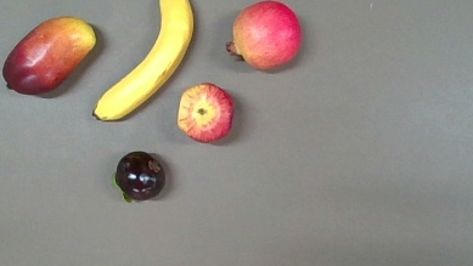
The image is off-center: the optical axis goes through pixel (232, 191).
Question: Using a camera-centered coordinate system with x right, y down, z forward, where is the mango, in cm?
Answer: [-21.0, -16.2, 54.6]

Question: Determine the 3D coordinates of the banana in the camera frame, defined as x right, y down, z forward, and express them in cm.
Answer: [-8.3, -15.4, 55.7]

